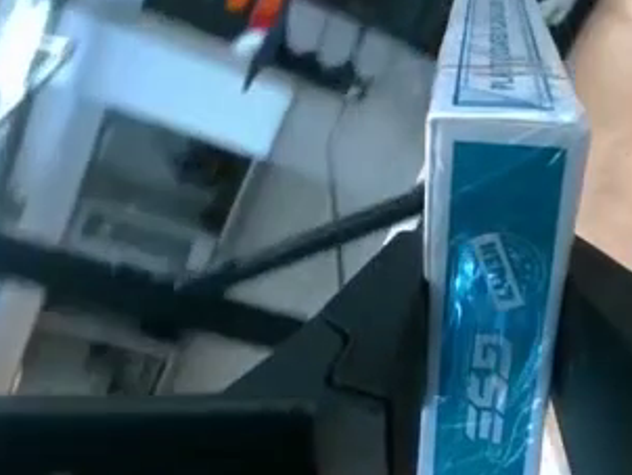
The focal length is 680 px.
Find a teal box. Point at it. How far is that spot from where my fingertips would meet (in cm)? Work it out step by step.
Where the fingertips would meet: at (477, 255), depth ≈ 10.9 cm
Teal box: at (507, 126), depth ≈ 8.0 cm
Ahead = object depth - fingertip depth = 8.0 - 10.9 = -2.9 cm
Right of the fingertips ≈ 0.1 cm
Down from the fingertips ≈ -2.0 cm
Total distance = √(ahead² + right² + down²) = √((-2.9)² + 0.1² + (-2.0)²) = 3.5 cm
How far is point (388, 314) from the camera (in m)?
0.07
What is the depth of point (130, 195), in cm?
465.5
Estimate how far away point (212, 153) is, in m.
4.55
